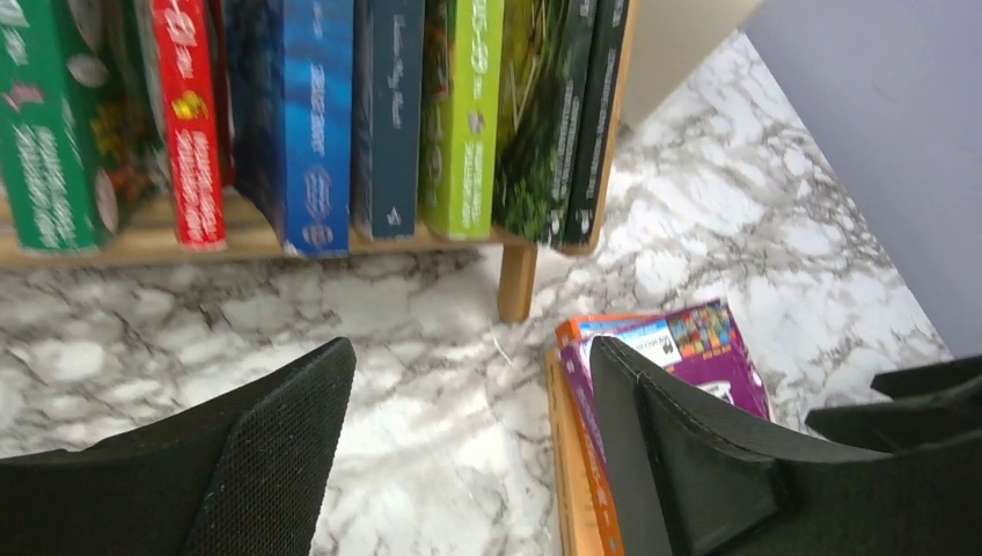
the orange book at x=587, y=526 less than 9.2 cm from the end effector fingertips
No.
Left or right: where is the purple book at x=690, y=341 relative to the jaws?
Right.
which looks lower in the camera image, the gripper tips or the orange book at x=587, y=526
The orange book at x=587, y=526.
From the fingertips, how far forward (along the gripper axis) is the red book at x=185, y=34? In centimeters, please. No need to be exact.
10 cm.
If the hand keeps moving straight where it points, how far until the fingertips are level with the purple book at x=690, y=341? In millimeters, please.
104 mm.
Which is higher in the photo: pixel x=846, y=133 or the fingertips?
Pixel x=846, y=133.
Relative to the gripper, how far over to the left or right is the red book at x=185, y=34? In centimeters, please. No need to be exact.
Left 10 cm.
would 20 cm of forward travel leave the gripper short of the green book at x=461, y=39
No.
